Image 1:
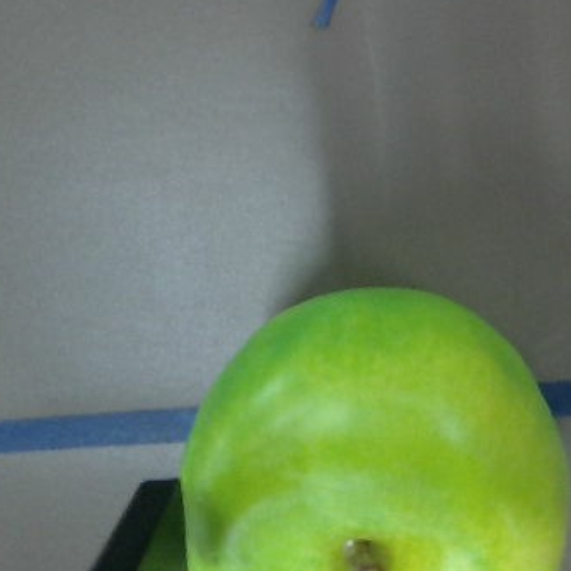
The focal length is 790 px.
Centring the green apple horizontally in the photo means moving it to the left.
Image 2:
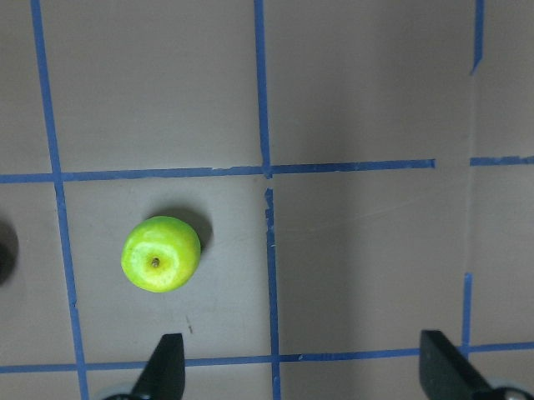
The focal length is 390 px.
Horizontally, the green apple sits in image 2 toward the left.
